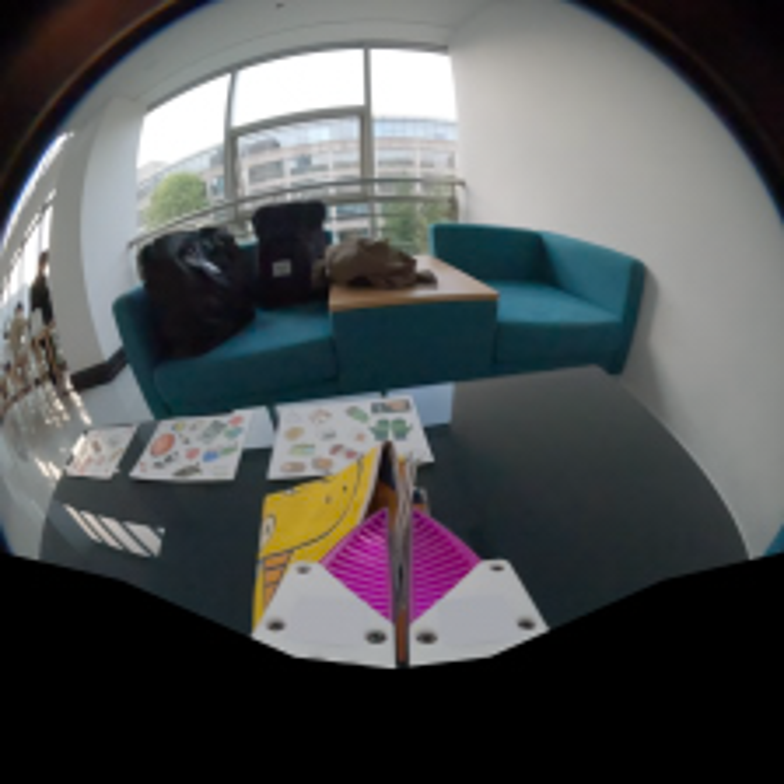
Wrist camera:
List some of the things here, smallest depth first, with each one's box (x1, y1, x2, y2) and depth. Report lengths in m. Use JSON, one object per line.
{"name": "white sticker sheet", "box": [130, 410, 252, 483], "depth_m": 0.393}
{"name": "white sticker sheet", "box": [270, 396, 434, 480], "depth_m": 0.412}
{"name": "black backpack", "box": [136, 228, 256, 357], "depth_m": 0.699}
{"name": "brown jacket", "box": [326, 238, 420, 287], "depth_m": 0.780}
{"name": "wooden side table", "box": [329, 256, 497, 392], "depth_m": 0.803}
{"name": "black backpack", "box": [252, 200, 326, 308], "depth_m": 1.009}
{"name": "teal sofa", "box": [112, 224, 644, 420], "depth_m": 1.012}

